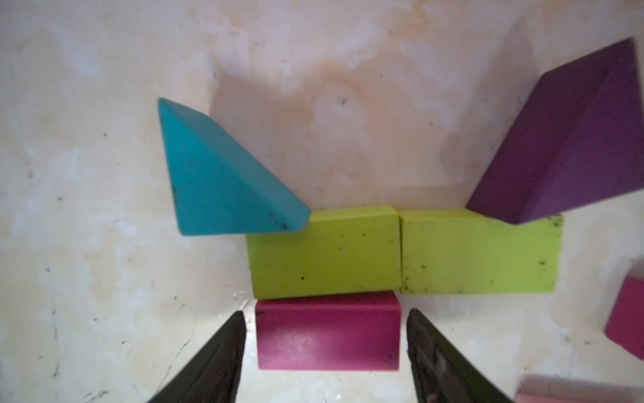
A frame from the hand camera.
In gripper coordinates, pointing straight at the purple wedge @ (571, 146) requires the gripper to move up.
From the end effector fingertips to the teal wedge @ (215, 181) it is 2.7 inches.
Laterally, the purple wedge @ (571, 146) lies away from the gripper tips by 2.9 inches to the right.
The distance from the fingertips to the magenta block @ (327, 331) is 0.1 inches.
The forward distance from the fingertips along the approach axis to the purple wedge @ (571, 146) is 0.2 inches.
